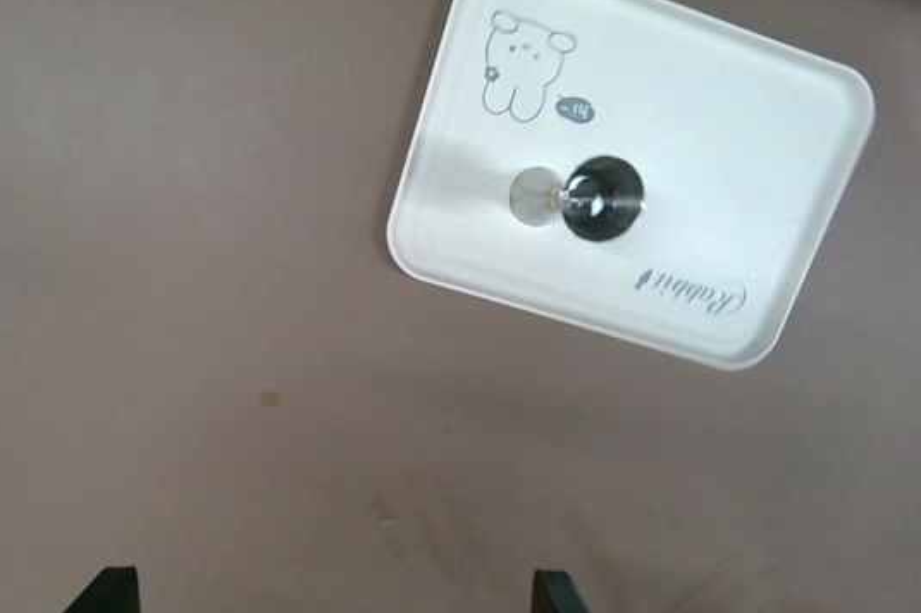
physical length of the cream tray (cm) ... 31.7
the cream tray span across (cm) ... 22.6
